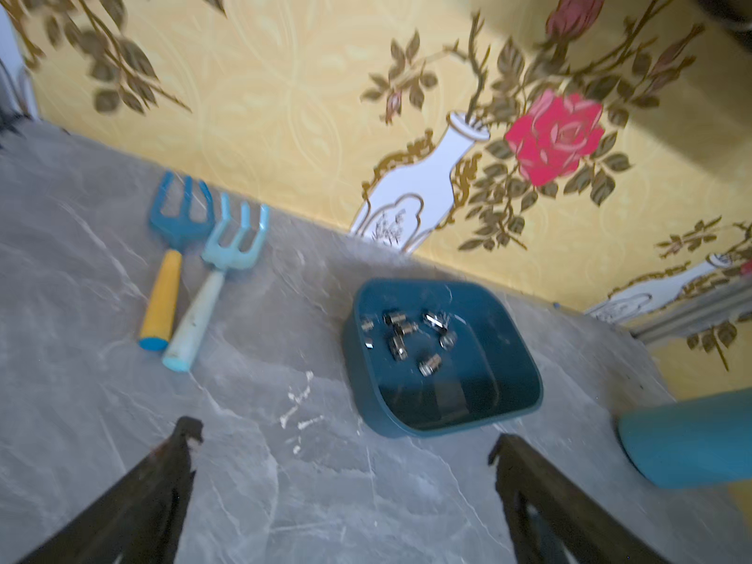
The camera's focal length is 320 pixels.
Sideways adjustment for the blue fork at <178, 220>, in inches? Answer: left: 7.6 inches
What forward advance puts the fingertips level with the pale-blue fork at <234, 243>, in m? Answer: about 0.306 metres
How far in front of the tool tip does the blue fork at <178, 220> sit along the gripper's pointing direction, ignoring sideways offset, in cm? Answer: about 30.7 centimetres
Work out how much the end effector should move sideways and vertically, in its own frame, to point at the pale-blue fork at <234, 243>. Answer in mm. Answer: left: 130 millimetres; down: 59 millimetres
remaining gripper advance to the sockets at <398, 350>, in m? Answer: about 0.255 metres
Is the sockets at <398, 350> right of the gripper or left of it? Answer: right
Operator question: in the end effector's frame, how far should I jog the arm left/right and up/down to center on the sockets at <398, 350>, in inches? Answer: right: 3.0 inches; down: 6.9 inches
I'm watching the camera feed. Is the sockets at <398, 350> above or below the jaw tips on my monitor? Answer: above
